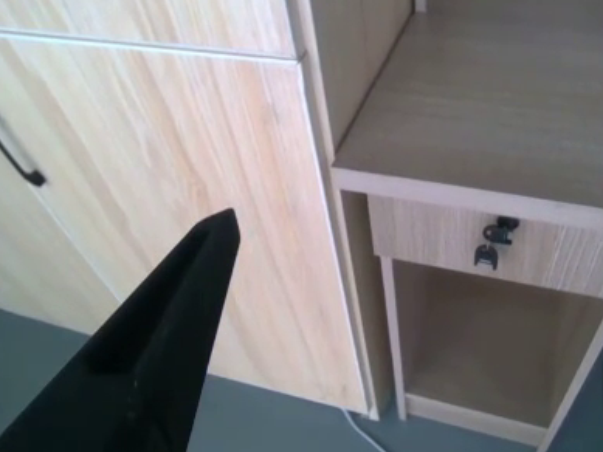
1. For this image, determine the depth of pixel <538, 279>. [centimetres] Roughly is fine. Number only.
50
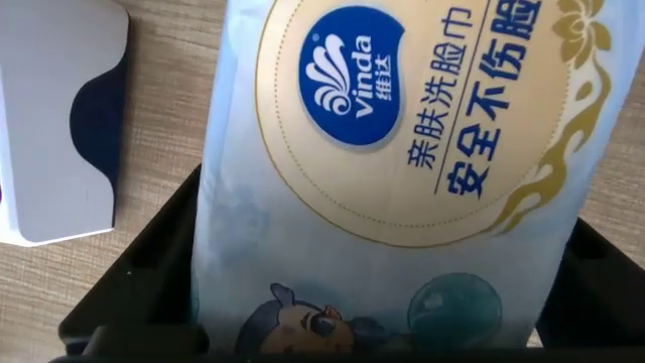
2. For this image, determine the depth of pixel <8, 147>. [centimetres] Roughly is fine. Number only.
11
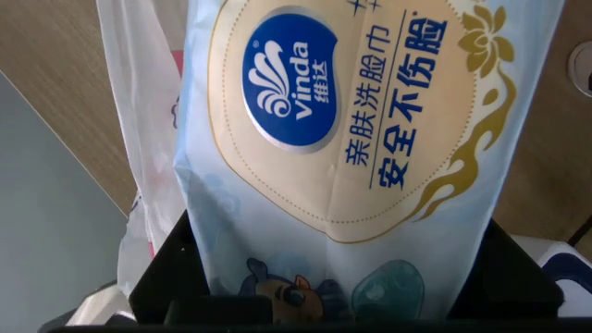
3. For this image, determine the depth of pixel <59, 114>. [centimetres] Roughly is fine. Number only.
26
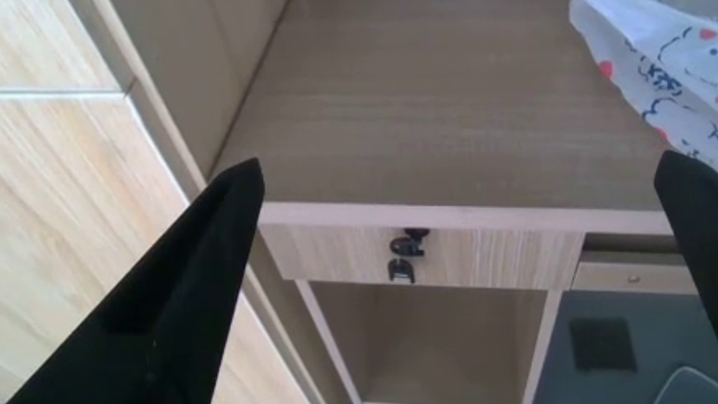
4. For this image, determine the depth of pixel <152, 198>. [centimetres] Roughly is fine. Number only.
45
